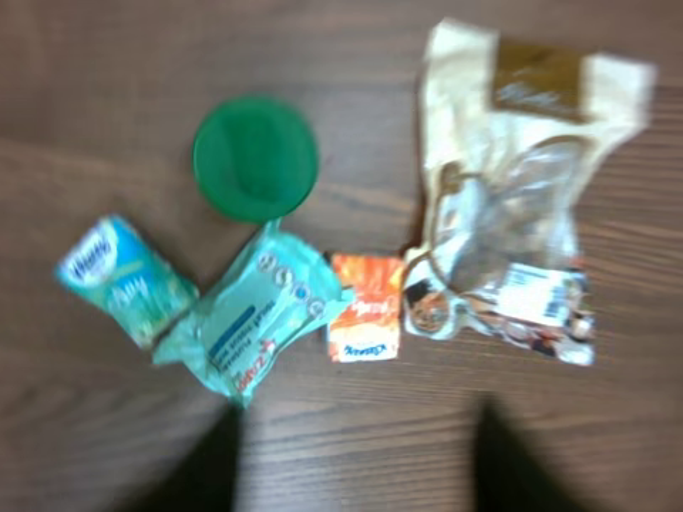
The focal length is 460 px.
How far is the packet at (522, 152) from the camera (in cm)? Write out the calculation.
Physical size ≈ 20.6 cm
Edge pixels: (483, 331), (545, 48)
Size in the image = √((545 − 483)² + (331 − 48)²) = 290 px
Distance from the camera = focal length × physical size ÷ size in the image = 460 × 20.6 ÷ 290 = 32.7 cm
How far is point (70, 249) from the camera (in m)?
0.305
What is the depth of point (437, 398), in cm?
36.4
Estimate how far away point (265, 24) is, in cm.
30.6
